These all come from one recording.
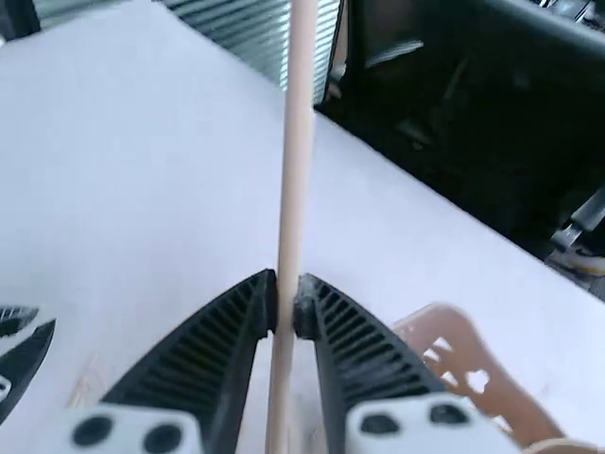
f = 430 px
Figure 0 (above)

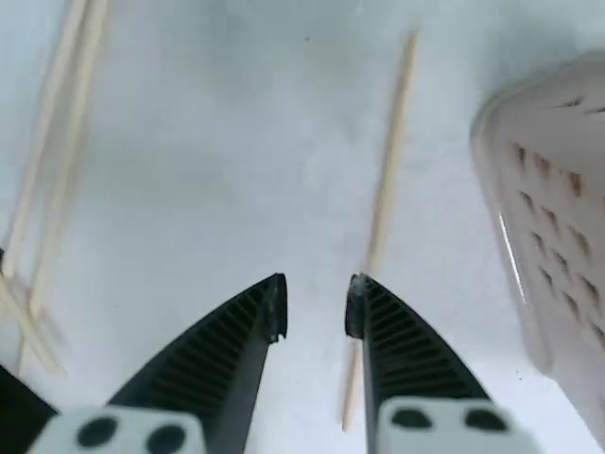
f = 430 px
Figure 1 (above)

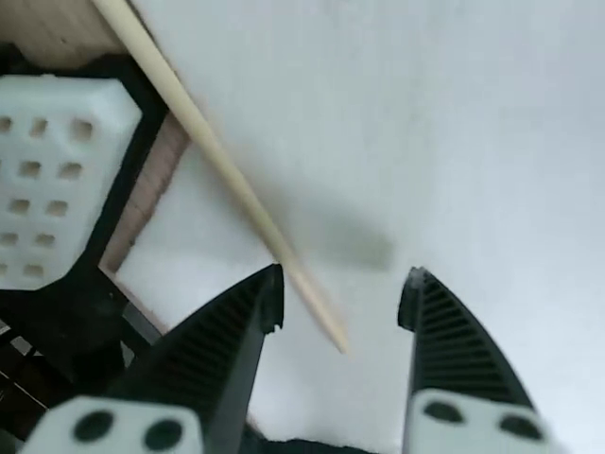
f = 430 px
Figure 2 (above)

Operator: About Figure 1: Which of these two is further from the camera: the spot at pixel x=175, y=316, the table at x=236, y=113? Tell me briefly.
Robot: Probably the spot at pixel x=175, y=316.
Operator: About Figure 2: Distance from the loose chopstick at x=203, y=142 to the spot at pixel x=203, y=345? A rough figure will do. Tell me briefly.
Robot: Just about 0.06 metres.
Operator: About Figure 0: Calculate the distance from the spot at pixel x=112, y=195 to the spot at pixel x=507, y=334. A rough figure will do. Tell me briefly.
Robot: Estimated: 0.43 metres.
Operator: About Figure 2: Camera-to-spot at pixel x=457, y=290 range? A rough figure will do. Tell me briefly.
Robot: 0.15 metres from the camera.
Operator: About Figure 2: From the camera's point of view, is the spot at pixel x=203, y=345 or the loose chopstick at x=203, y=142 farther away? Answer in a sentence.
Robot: It would be the loose chopstick at x=203, y=142.
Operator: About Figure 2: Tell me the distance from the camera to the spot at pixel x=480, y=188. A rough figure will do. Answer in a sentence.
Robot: It's 0.13 metres away.
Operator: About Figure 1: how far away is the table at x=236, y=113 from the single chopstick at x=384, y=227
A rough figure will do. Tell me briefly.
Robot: Straight line: 0.08 metres.
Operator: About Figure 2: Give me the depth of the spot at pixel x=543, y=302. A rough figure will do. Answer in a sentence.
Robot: It's about 0.15 metres away.
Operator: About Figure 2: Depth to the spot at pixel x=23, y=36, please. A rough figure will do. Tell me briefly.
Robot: Close to 0.11 metres.
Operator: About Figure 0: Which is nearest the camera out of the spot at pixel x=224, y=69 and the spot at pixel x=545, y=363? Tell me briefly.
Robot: the spot at pixel x=545, y=363
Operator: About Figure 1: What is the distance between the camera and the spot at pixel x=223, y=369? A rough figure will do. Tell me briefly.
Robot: Roughly 0.09 metres from the viewpoint.
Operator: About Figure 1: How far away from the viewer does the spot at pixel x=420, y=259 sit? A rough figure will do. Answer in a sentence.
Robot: That's 0.19 metres.
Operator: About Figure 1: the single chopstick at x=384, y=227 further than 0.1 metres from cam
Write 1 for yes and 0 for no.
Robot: 1
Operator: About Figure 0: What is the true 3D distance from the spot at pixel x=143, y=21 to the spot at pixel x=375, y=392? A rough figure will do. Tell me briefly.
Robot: About 0.79 metres.
